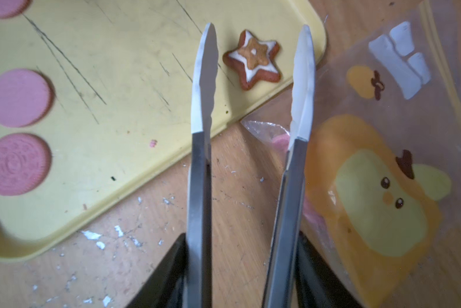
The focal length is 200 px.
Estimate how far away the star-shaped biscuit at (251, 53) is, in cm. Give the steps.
Physical size ≈ 4.8 cm
Endpoints: (239, 36), (272, 82)
Size in the image = √((272 - 239)² + (82 - 36)²) = 57 px
Distance = focal length · physical size / size in the image = 200 · 4.8 / 57 = 16.8 cm
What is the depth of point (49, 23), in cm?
16.4
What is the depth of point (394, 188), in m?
0.151
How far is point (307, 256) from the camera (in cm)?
7.6
